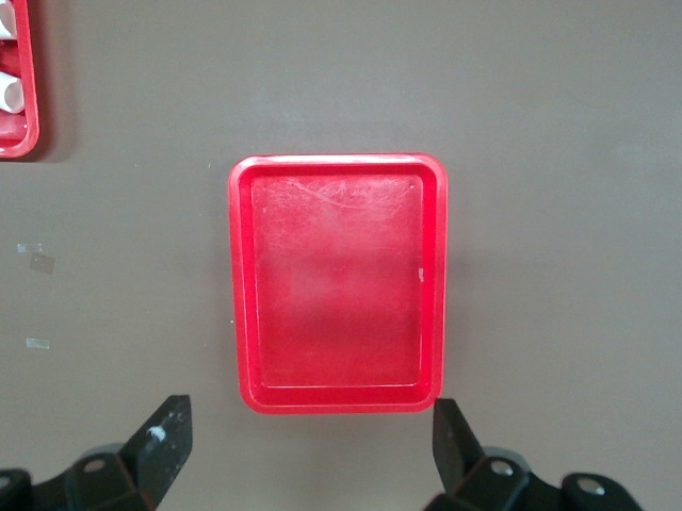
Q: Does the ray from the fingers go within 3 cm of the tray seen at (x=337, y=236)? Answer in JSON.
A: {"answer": false}
